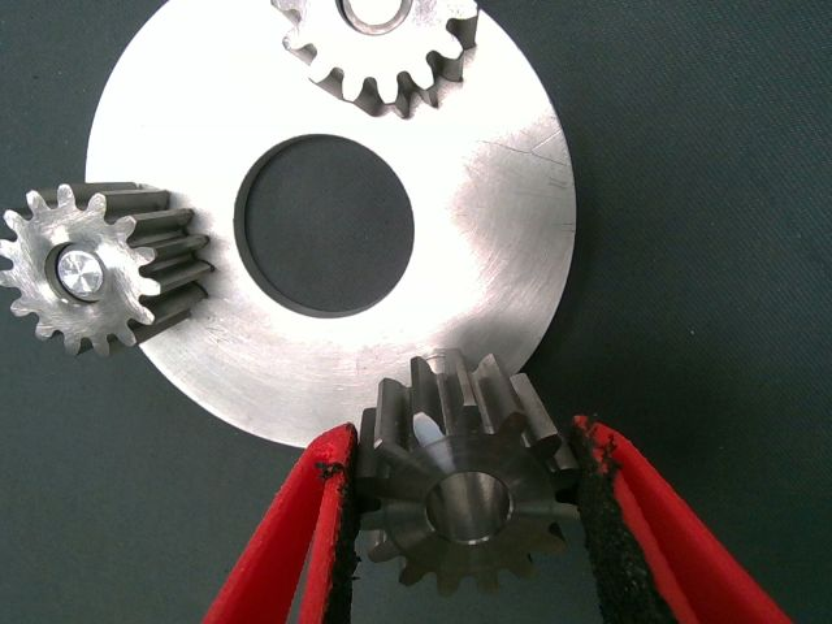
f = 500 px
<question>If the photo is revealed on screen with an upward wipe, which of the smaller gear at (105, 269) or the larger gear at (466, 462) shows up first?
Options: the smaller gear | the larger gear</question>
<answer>the larger gear</answer>
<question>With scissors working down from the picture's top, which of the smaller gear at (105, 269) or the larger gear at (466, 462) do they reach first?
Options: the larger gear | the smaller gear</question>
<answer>the smaller gear</answer>
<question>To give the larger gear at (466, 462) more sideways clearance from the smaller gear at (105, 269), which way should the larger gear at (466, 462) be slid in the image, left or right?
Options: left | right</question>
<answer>right</answer>
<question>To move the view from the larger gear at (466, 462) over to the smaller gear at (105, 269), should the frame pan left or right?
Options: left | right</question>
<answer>left</answer>
